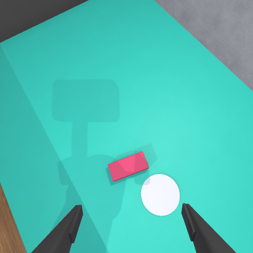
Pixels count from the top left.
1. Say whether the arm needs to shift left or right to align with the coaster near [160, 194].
right
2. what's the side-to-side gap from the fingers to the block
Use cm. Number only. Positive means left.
+0.8
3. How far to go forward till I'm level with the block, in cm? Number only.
24.0
